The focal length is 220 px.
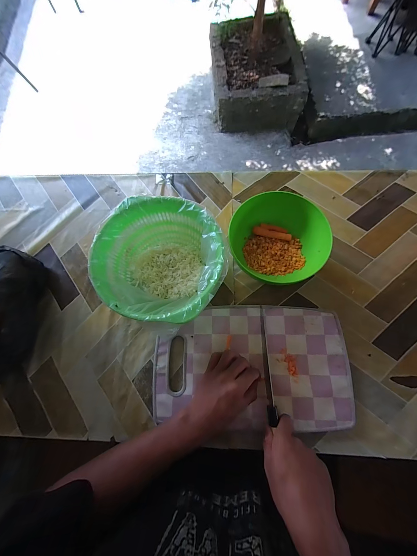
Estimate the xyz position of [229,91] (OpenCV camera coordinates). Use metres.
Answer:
(0.155, -1.394, 1.615)

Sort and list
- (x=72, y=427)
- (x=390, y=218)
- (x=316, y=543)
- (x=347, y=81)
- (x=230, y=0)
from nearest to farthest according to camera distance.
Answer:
1. (x=316, y=543)
2. (x=72, y=427)
3. (x=390, y=218)
4. (x=230, y=0)
5. (x=347, y=81)

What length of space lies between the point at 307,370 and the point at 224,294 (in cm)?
21.0

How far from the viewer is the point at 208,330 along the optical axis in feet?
1.408

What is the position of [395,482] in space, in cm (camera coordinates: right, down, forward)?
(88.6, 96.9, 102.1)

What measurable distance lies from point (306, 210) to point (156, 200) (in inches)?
11.50

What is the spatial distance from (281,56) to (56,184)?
2.031 metres

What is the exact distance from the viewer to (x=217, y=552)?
8.64 inches

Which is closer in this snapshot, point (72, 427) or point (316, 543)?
point (316, 543)

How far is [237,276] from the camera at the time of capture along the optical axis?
47.3cm

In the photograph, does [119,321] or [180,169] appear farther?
[180,169]

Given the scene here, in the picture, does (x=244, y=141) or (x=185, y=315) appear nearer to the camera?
(x=185, y=315)

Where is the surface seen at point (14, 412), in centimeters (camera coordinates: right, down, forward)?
(-36.4, 25.2, 40.4)

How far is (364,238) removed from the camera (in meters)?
0.481

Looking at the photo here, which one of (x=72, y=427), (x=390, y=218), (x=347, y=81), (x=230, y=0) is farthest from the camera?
(x=347, y=81)

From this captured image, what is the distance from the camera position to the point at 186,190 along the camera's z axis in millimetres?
543

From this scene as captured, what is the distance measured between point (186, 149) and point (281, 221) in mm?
1679

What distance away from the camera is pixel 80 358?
0.431 meters

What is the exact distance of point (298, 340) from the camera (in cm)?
41.0

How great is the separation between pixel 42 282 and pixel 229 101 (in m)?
1.816

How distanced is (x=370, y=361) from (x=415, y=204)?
37.9 centimetres

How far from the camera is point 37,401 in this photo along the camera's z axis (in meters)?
0.412

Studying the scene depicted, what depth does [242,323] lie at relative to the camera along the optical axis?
1.419ft
